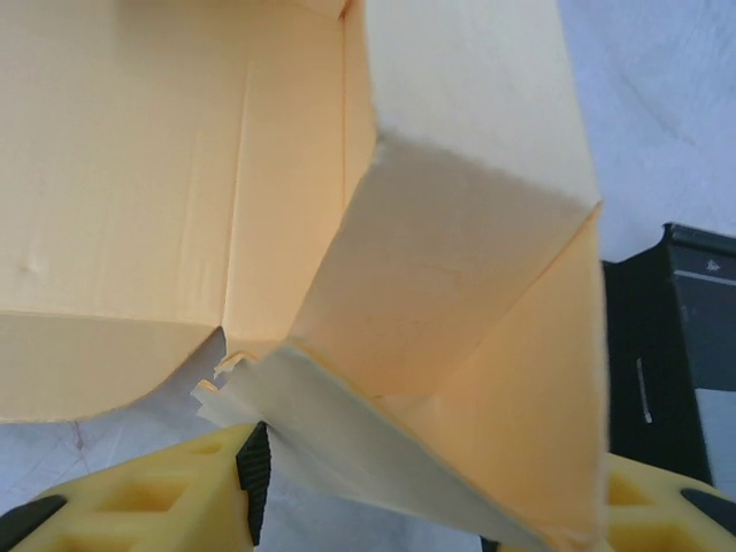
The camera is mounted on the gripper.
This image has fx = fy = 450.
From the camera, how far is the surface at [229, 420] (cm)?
About 12 cm from the camera.
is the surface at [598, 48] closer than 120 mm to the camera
No.
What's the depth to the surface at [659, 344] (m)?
I'd say 0.16 m.
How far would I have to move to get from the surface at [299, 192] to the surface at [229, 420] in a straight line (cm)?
approx 8 cm
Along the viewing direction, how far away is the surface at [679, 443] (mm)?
It's about 146 mm away.
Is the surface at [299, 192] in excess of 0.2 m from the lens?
No.
